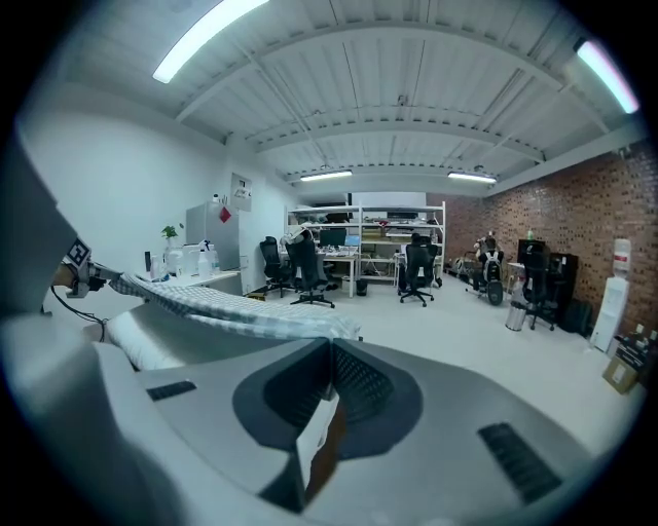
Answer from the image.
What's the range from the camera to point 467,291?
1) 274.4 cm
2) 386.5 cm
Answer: 1)
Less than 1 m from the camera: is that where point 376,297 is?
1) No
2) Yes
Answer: 1)
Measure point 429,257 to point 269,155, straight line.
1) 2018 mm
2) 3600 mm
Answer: 2)
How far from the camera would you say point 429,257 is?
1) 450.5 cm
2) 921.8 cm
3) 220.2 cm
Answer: 3)
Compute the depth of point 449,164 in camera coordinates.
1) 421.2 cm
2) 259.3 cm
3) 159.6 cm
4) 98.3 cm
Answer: 2)
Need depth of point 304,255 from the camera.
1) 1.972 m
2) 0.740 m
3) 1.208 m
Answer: 1)
